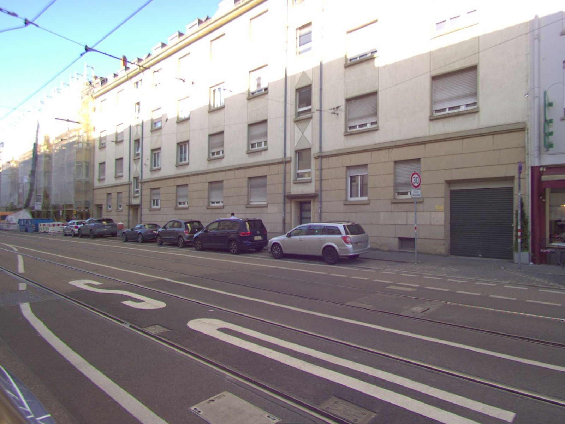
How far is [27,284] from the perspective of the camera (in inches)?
311

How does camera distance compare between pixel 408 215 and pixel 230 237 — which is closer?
pixel 408 215

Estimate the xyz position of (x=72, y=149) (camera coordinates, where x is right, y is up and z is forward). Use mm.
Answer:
(-22246, 6402, 38142)

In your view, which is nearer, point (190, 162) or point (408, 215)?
point (408, 215)

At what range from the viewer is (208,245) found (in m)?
17.5

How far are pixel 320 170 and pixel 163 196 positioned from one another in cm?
1581

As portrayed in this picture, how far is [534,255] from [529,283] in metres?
3.65

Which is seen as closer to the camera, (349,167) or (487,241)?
(487,241)

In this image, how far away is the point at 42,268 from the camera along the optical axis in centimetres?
1043

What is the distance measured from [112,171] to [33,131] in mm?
23871

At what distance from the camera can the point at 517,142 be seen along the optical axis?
12069mm

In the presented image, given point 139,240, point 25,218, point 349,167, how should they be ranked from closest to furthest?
1. point 349,167
2. point 139,240
3. point 25,218

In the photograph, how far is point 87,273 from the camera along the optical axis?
9396mm

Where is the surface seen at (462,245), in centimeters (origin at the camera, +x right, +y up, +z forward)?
(706, -128, 1355)

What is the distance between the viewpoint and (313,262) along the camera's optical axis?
44.1 ft

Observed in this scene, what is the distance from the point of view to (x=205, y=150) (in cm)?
2487

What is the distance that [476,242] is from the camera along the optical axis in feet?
43.3

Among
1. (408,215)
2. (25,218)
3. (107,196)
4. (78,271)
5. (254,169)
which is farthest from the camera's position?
(25,218)

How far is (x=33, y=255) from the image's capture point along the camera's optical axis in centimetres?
1420

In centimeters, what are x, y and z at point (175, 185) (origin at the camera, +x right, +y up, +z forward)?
(-826, 198, 2752)

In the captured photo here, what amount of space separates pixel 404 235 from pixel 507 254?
380cm

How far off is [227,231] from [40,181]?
41454 mm

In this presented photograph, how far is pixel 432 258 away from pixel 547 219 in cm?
392
